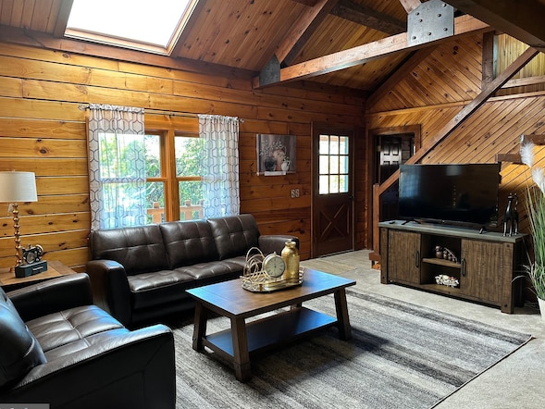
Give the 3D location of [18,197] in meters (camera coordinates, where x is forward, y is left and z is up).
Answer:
(3.12, 1.94, 0.05)

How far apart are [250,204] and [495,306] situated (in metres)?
3.09

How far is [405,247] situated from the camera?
4.73 meters

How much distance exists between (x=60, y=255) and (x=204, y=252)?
1.42m

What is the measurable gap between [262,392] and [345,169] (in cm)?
476

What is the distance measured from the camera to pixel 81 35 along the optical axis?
4.04 m

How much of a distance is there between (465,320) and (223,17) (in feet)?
13.0

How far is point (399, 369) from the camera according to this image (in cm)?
278

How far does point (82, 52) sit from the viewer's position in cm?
404

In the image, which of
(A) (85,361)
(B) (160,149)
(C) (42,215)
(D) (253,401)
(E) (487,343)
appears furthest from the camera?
(B) (160,149)

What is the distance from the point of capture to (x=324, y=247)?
6498mm

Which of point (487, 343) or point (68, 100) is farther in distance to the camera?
point (68, 100)

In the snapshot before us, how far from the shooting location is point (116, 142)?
420 centimetres

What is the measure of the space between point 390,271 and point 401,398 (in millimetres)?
2541

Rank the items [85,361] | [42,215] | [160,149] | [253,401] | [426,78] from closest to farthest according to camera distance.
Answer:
[85,361] < [253,401] < [42,215] < [160,149] < [426,78]

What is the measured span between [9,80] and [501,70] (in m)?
5.70

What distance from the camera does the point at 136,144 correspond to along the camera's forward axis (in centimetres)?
434

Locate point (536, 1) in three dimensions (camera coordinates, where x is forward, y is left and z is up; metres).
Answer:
(2.71, -1.76, 1.35)

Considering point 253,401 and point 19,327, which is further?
point 253,401

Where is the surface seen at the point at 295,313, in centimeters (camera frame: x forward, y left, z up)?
(350, -20, -94)

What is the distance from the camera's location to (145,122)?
448 centimetres

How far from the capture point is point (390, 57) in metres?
6.18

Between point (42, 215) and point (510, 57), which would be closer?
point (42, 215)
